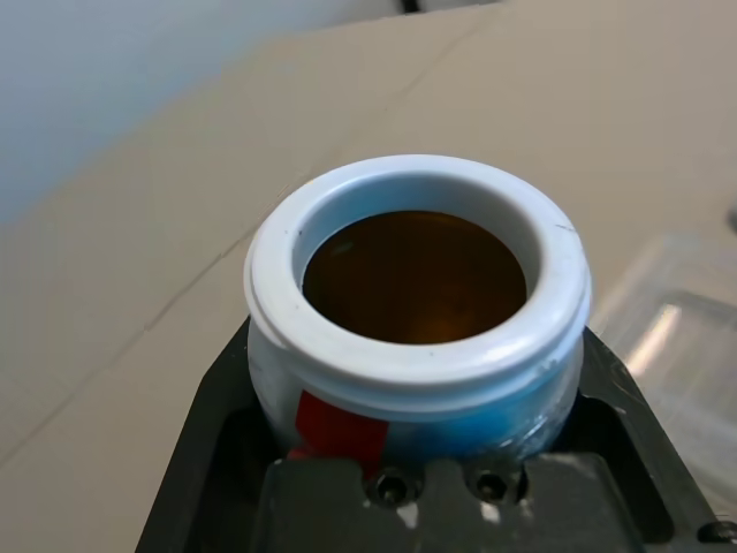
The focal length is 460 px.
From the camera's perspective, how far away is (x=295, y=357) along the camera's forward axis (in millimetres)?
65

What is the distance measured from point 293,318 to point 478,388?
0.028 meters

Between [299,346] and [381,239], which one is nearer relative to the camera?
[299,346]

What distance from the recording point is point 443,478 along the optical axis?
6.1cm

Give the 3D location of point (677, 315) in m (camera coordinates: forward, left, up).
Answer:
(0.233, -0.159, -0.018)

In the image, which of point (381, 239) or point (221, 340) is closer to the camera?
point (381, 239)

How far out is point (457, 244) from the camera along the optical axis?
0.092 metres

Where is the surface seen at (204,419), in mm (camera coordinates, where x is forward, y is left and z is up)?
(78, 28, -24)

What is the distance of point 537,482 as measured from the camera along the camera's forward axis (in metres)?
0.061

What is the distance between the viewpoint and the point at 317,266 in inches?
3.62

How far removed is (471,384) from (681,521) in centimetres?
3.4

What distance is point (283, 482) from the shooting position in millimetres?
63

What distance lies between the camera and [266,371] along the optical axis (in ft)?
0.244

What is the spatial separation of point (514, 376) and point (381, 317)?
0.040m

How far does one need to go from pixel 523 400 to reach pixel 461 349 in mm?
14

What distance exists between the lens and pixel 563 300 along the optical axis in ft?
0.224

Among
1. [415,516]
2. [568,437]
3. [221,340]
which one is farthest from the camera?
[221,340]

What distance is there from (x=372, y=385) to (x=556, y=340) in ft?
0.090

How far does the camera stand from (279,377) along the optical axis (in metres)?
0.071

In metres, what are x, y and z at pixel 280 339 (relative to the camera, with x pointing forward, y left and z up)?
(0.066, 0.013, -0.009)

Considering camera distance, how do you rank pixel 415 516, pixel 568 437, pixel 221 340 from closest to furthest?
pixel 415 516, pixel 568 437, pixel 221 340

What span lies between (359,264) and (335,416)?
0.036 metres
